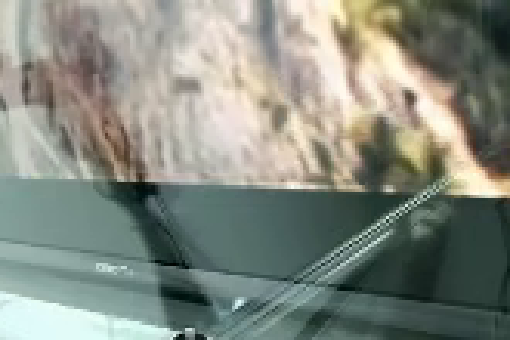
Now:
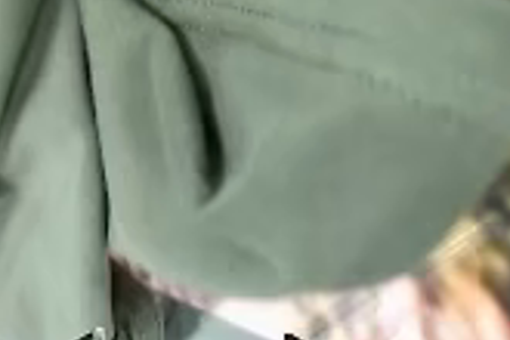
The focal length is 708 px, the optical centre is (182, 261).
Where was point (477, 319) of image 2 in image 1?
[385, 59]
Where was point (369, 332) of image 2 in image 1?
[318, 100]
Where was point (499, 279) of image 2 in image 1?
[395, 25]
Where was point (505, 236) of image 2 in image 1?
out of view
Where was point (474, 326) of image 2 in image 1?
[384, 64]
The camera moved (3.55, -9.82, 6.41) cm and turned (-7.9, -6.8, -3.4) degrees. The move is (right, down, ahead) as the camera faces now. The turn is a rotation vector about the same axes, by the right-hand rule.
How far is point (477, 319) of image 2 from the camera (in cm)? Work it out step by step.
Same point in image 1: (385, 59)
Lens distortion: small
With the camera's turn undone = (385, 59) rotated by (7.9, 6.8, 3.4) degrees = (509, -47)
Shift in y = -47 - 319 = -366 px
Pixels from centre = -47 - 261 = -308 px
Depth = (focal length * move down - pixels from centre * move ahead) / shift = (708 * (-9.82) - (-308) * 6.41) / (-366) = (-6952.56 - (-1974.28)) / (-366) = -4978.28 / (-366) = 13.6 cm
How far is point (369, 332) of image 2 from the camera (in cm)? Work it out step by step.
Same point in image 1: (318, 100)
Lens distortion: small
With the camera's turn undone = (318, 100) rotated by (7.9, 6.8, 3.4) degrees = (429, -2)
Shift in y = -2 - 332 = -334 px
Pixels from centre = -2 - 261 = -263 px
Depth = (focal length * move down - pixels from centre * move ahead) / shift = (708 * (-9.82) - (-263) * 6.41) / (-334) = (-6952.56 - (-1685.83)) / (-334) = -5266.73 / (-334) = 15.8 cm
